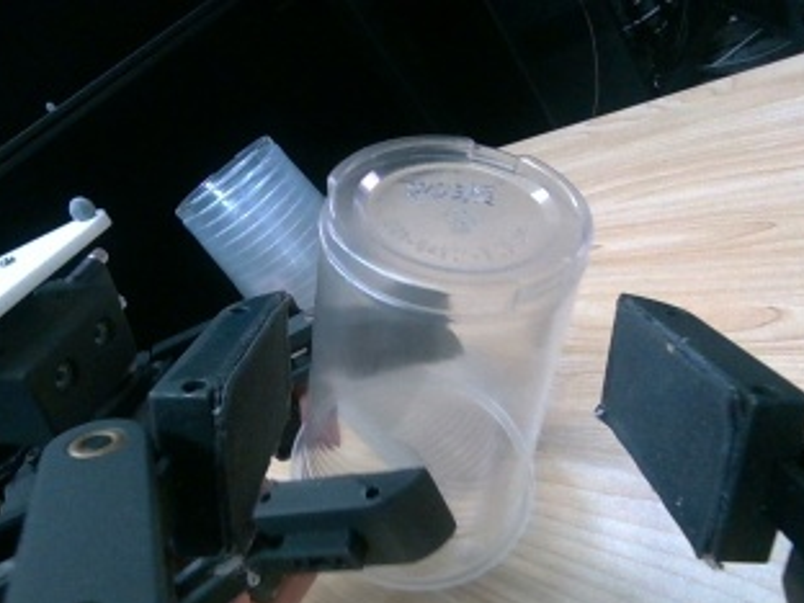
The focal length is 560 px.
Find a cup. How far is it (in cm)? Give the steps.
Location: (248, 212)
Edge pixels: (226, 271), (318, 192)
Span in pixels = sqrt((318 - 226)^2 + (271 - 192)^2) = 121 px
Real span ≈ 4.9 cm
Distance from the camera = focal length * real span / span in pixels = 560 * 4.9 / 121 = 22.7 cm
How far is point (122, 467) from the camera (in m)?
0.066
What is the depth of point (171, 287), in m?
1.196
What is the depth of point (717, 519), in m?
0.071
